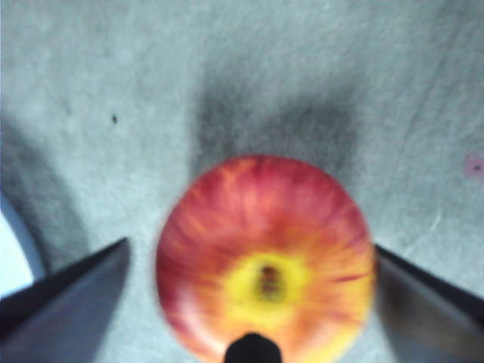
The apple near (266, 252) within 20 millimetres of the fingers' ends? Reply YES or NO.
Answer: NO
